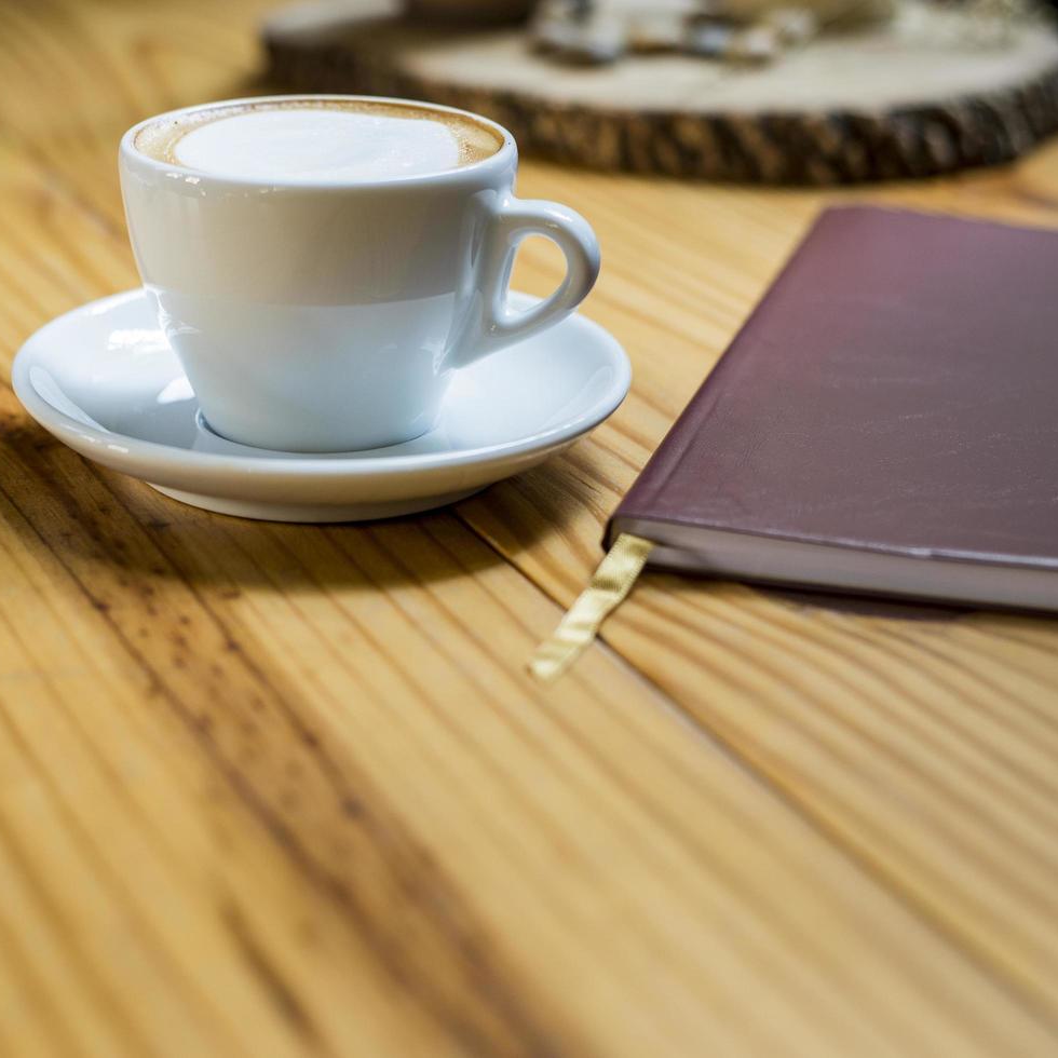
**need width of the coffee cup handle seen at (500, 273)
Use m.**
0.026 metres

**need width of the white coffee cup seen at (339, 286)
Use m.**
0.080 metres

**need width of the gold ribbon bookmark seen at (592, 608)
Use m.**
0.007 metres

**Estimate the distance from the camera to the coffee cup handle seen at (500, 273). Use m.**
0.495 metres

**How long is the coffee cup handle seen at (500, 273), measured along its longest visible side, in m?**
0.044 metres

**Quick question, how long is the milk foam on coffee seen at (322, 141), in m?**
0.084 metres

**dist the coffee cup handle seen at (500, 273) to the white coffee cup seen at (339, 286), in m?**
0.045 metres

